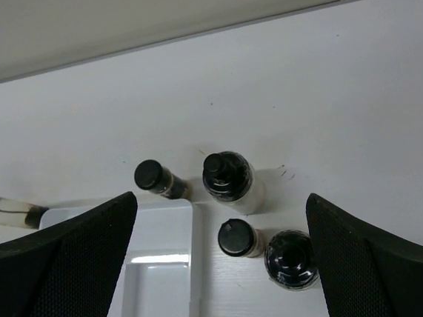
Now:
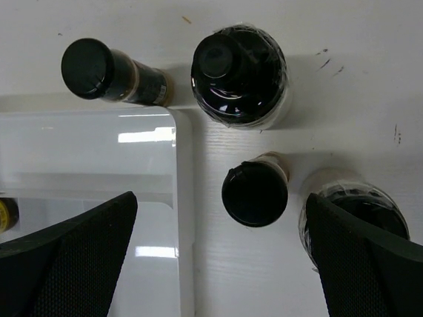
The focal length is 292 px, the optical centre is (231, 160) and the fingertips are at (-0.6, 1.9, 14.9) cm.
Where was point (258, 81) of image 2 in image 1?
[235, 175]
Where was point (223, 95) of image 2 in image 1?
[218, 183]
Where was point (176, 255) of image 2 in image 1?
[188, 301]
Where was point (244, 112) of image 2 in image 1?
[229, 191]
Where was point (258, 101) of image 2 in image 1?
[236, 185]
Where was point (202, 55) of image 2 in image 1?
[206, 162]
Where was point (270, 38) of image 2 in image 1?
[241, 156]
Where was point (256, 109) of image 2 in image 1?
[235, 190]
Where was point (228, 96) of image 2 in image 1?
[220, 183]
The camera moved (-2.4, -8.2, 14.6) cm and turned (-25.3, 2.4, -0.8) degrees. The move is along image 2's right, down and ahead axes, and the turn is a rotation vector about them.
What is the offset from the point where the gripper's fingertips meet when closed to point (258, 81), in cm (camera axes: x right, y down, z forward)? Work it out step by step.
In image 1: (235, 175)
Lens distortion: small
Without the rotation = (235, 175) rotated by (25.3, -2.4, 0.8) degrees = (223, 40)
Disparity in y = 40 - 81 = -41 px
Pixels from centre = 40 - 160 = -120 px
Depth = (focal length × move down - pixels from centre × move ahead) / disparity = (292 × (-8.2) - (-120) × 14.6) / (-41) = (-2394.4 - (-1752)) / (-41) = -642.4 / (-41) = 15.7 cm
Right of the camera = (x - centre x) × depth / focal length = (258 - 231) × 15.7 / 292 = 1.5 cm
Down from the camera = (y - centre y) × depth / focal length = (81 - 160) × 15.7 / 292 = -4.2 cm
Offset = (right, down, depth) - fingertips = (1.5, -4.2, 15.7) - (-0.6, 1.9, 14.9) = (2.1, -6.1, 0.8) cm
Would the fingertips close on that exact spot? no
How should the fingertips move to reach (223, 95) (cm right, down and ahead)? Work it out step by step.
In image 1: (218, 183)
Lens distortion: small
Without the rotation = (218, 183) rotated by (25.3, -2.4, 0.8) degrees = (205, 49)
Disparity in y = 49 - 95 = -46 px
Pixels from centre = 49 - 160 = -111 px
Depth = (focal length × move down - pixels from centre × move ahead) / disparity = (292 × (-8.2) - (-111) × 14.6) / (-46) = (-2394.4 - (-1620.6)) / (-46) = -773.8 / (-46) = 16.8 cm
Right of the camera = (x - centre x) × depth / focal length = (223 - 231) × 16.8 / 292 = -0.5 cm
Down from the camera = (y - centre y) × depth / focal length = (95 - 160) × 16.8 / 292 = -3.7 cm
Offset = (right, down, depth) - fingertips = (-0.5, -3.7, 16.8) - (-0.6, 1.9, 14.9) = (0.1, -5.6, 1.9) cm
Would the fingertips close on that exact spot? no
